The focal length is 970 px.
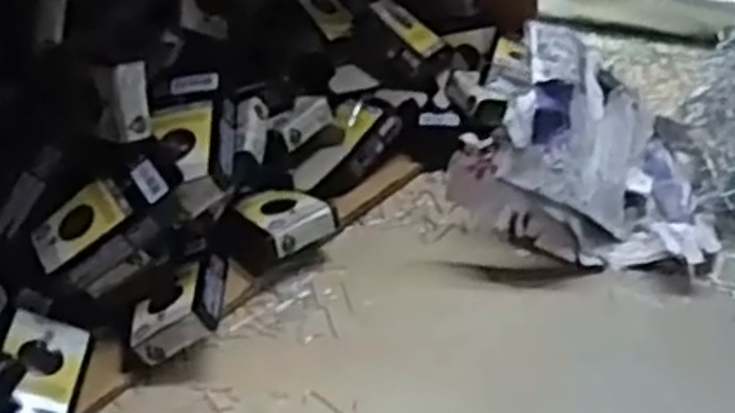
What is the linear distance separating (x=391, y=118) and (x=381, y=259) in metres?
0.117

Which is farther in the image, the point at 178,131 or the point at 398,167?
the point at 398,167

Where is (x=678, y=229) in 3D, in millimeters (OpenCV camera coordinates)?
(203, 15, 635)

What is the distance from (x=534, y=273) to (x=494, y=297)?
3.7 centimetres

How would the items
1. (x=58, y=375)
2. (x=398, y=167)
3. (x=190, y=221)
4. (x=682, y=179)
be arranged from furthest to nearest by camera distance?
(x=398, y=167) → (x=682, y=179) → (x=190, y=221) → (x=58, y=375)

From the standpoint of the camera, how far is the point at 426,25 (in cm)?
80.4

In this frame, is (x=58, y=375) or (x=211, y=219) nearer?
(x=58, y=375)

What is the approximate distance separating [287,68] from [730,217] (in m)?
0.330

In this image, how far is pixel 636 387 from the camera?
0.554m

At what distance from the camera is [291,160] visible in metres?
0.701

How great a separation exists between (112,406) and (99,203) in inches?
4.84

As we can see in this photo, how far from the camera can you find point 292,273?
66.6cm

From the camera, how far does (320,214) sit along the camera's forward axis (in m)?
0.654

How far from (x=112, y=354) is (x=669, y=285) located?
0.356m

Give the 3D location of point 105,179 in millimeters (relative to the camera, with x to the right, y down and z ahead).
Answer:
(-160, -16, 593)

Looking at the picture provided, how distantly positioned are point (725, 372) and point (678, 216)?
13.2cm

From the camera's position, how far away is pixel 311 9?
764 mm

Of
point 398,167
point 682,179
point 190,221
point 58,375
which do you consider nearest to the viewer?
point 58,375

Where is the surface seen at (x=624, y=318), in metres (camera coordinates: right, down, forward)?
(0.160, 0.070, 0.601)

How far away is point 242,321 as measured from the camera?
0.631 metres

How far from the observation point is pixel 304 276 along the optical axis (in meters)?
0.663

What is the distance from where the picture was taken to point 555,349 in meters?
0.585

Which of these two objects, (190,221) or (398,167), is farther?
(398,167)
